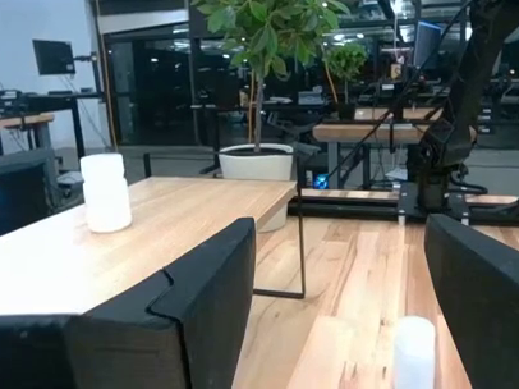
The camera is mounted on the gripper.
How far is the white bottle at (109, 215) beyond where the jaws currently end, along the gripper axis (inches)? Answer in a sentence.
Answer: The axial distance from the jaws to the white bottle at (109, 215) is 7.9 in.
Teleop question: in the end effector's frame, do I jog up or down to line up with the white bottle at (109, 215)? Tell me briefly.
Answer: It's down.
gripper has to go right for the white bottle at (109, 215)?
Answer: No
